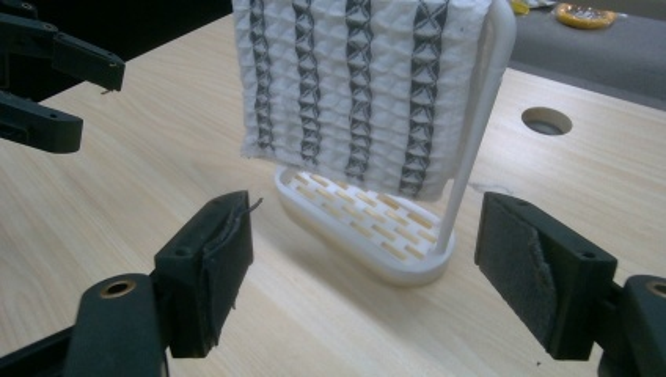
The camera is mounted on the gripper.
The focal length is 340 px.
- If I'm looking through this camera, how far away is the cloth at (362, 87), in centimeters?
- about 17.4 cm
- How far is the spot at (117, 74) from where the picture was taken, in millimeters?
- about 237 mm
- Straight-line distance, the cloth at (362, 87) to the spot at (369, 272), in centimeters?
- about 14.7 cm
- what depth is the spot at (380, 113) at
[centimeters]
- about 17.7 cm
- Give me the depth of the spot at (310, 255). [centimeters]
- about 27.6 cm
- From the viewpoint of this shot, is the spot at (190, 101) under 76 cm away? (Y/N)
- Y
